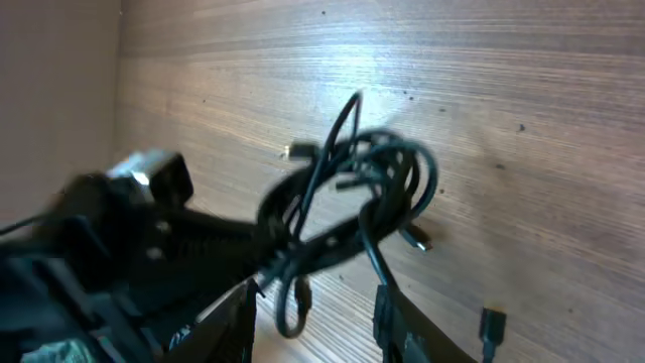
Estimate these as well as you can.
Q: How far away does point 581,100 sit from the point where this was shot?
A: 9.8 inches.
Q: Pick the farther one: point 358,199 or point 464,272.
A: Point 358,199.
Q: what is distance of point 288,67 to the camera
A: 17.1 inches.
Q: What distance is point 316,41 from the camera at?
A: 15.8 inches.
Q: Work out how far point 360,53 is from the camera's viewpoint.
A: 14.4 inches.
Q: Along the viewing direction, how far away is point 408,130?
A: 13.2 inches.
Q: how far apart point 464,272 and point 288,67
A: 12.7 inches.
